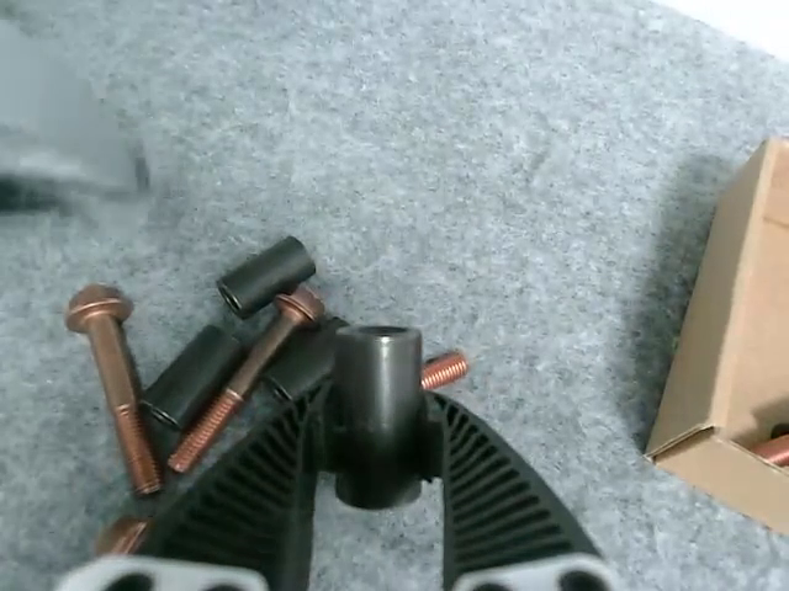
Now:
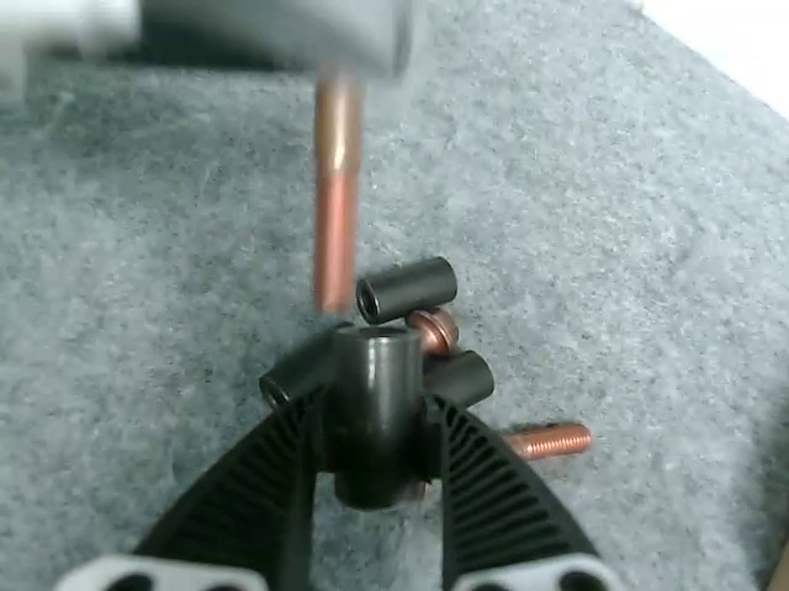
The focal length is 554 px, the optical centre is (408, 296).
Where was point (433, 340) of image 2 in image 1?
[298, 317]
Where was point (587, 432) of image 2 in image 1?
[465, 357]
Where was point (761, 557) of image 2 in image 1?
[638, 420]
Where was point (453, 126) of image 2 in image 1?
[287, 96]
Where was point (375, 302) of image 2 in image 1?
[234, 299]
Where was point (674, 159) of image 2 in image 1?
[519, 65]
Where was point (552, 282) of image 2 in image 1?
[413, 225]
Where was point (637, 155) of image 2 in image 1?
[481, 72]
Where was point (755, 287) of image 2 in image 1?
[611, 172]
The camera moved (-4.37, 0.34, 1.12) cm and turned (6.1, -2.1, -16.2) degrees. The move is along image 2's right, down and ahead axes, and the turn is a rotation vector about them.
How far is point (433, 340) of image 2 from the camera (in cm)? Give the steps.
In image 1: (298, 317)
Lens distortion: small
With the camera's turn undone = (298, 317) rotated by (-6.1, 2.1, 16.2) degrees = (308, 347)
Parallax in x = 308 - 433 = -125 px
Pixels from centre = 308 - 408 = -100 px
Depth = (focal length × move right - pixels from centre × move ahead) / parallax = (554 × (-4.37) - (-100) × 1.12) / (-125) = (-2420.98 - (-112)) / (-125) = -2308.98 / (-125) = 18.5 cm
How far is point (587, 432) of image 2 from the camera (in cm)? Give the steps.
In image 1: (465, 357)
Lens distortion: small
With the camera's turn undone = (465, 357) rotated by (-6.1, 2.1, 16.2) degrees = (458, 434)
Parallax in x = 458 - 587 = -129 px
Pixels from centre = 458 - 408 = 50 px
Depth = (focal length × move right - pixels from centre × move ahead) / parallax = (554 × (-4.37) - 50 × 1.12) / (-129) = (-2420.98 - 56) / (-129) = -2476.98 / (-129) = 19.2 cm
